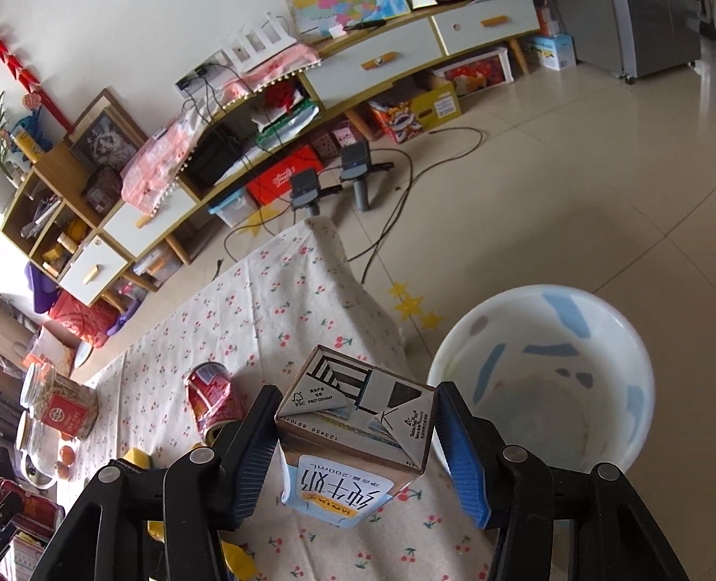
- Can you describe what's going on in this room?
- A black gripper is holding a small milk carton above a table covered with a patterned cloth, where a crushed can and some jars also sit. A round white bin with blue patches stands on the tiled floor beside the table. Behind it, a low cabinet with pale drawers runs along the wall, with boxes and cables underneath.
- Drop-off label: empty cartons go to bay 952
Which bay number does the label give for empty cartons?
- The label says empty cartons go to bay 952.
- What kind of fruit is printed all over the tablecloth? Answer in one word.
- Cherries
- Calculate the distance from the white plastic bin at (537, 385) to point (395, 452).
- Close to 34.8 centimeters.
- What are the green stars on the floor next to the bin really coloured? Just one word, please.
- Yellow
